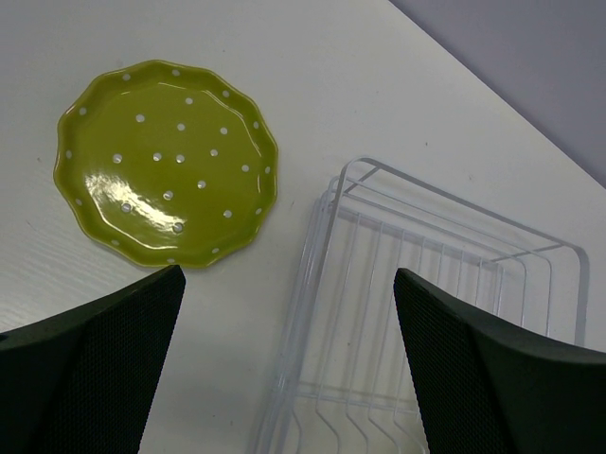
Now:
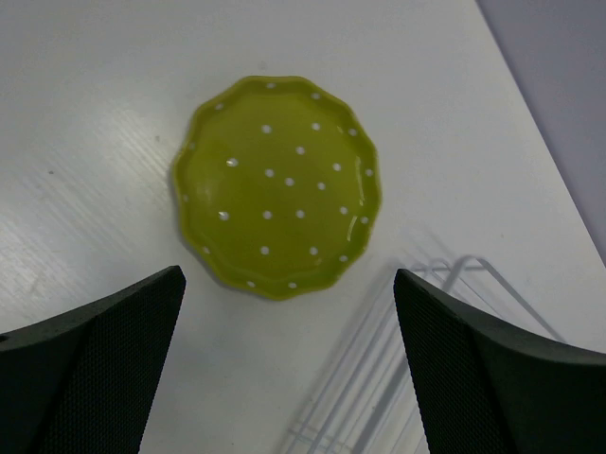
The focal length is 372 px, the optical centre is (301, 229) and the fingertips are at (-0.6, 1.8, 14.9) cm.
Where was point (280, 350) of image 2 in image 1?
[227, 314]
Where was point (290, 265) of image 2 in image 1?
[208, 233]
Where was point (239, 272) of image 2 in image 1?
[157, 253]
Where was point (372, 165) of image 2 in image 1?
[256, 117]
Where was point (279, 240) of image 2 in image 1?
[190, 214]
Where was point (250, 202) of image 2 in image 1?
[148, 188]
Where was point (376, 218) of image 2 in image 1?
[277, 164]
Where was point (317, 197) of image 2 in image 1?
[213, 164]
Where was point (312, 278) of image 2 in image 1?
[234, 238]
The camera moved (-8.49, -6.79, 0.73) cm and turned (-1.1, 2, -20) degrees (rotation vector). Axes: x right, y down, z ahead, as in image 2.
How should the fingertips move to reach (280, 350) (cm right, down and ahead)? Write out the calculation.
Same point in image 1: (227, 314)
Lens distortion: small
With the camera's turn undone = (227, 314) rotated by (1.1, -2, 20) degrees = (190, 275)
Disparity in x = 190 − 280 = -90 px
Pixels from centre = 190 − 301 = -111 px
Depth = (focal length × move right − pixels from centre × move ahead) ÷ disparity = (372 × (-8.49) − (-111) × 0.73) ÷ (-90) = (-3158.28 − (-81.03)) ÷ (-90) = -3077.25 ÷ (-90) = 34.2 cm
Right of the camera = (x − centre x) × depth ÷ focal length = (280 − 301) × 34.2 ÷ 372 = -1.9 cm
Down from the camera = (y − centre y) × depth ÷ focal length = (350 − 229) × 34.2 ÷ 372 = 11.1 cm
Offset = (right, down, depth) − fingertips = (-1.9, 11.1, 34.2) − (-0.6, 1.8, 14.9) = (-1.3, 9.3, 19.3) cm
Would closing now pinch that exact spot? no
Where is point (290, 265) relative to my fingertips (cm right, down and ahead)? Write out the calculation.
Same point in image 1: (208, 233)
Lens distortion: small
With the camera's turn undone = (208, 233) rotated by (1.1, -2, 20) degrees = (200, 191)
Disparity in x = 200 − 290 = -90 px
Pixels from centre = 200 − 301 = -101 px
Depth = (focal length × move right − pixels from centre × move ahead) ÷ disparity = (372 × (-8.49) − (-101) × 0.73) ÷ (-90) = (-3158.28 − (-73.73)) ÷ (-90) = -3084.55 ÷ (-90) = 34.3 cm
Right of the camera = (x − centre x) × depth ÷ focal length = (290 − 301) × 34.3 ÷ 372 = -1.0 cm
Down from the camera = (y − centre y) × depth ÷ focal length = (265 − 229) × 34.3 ÷ 372 = 3.3 cm
Offset = (right, down, depth) − fingertips = (-1.0, 3.3, 34.3) − (-0.6, 1.8, 14.9) = (-0.4, 1.5, 19.4) cm
Would closing now pinch that exact spot? no
